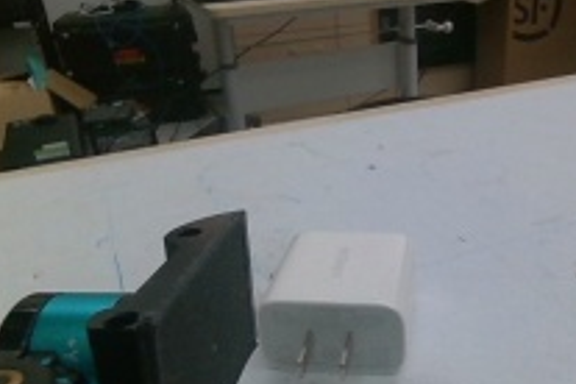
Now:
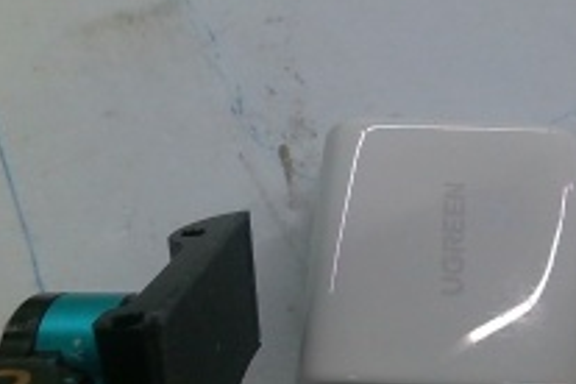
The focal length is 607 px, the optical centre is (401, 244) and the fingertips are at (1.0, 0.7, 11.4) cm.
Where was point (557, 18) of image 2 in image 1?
[433, 228]
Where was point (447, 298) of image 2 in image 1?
[333, 278]
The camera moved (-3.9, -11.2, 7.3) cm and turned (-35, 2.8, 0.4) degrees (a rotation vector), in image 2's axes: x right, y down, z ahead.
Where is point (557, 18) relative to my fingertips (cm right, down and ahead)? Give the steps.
In image 1: (433, 228)
Lens distortion: small
Without the rotation = (433, 228) rotated by (35, -2.8, -0.4) degrees = (405, -205)
Disparity in y = -205 - 18 = -223 px
Pixels from centre = -205 - 244 = -449 px
Depth = (focal length * move down - pixels from centre * move ahead) / disparity = (607 * (-11.2) - (-449) * 7.3) / (-223) = (-6798.4 - (-3277.7)) / (-223) = -3520.7 / (-223) = 15.8 cm
Right of the camera = (x - centre x) * depth / focal length = (557 - 401) * 15.8 / 607 = 4.1 cm
Down from the camera = (y - centre y) * depth / focal length = (18 - 244) * 15.8 / 607 = -5.9 cm
Offset = (right, down, depth) - fingertips = (4.1, -5.9, 15.8) - (1.0, 0.7, 11.4) = (3.1, -6.6, 4.4) cm
Is that point where the fingertips would close? no
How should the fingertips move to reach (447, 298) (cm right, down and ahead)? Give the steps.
In image 1: (333, 278)
Lens distortion: small
Without the rotation = (333, 278) rotated by (35, -2.8, -0.4) degrees = (286, -133)
Disparity in y = -133 - 298 = -431 px
Pixels from centre = -133 - 244 = -377 px
Depth = (focal length * move down - pixels from centre * move ahead) / disparity = (607 * (-11.2) - (-377) * 7.3) / (-431) = (-6798.4 - (-2752.1)) / (-431) = -4046.3 / (-431) = 9.4 cm
Right of the camera = (x - centre x) * depth / focal length = (447 - 401) * 9.4 / 607 = 0.7 cm
Down from the camera = (y - centre y) * depth / focal length = (298 - 244) * 9.4 / 607 = 0.8 cm
Offset = (right, down, depth) - fingertips = (0.7, 0.8, 9.4) - (1.0, 0.7, 11.4) = (-0.3, 0.1, -2.0) cm
Is that point where the fingertips would close? yes
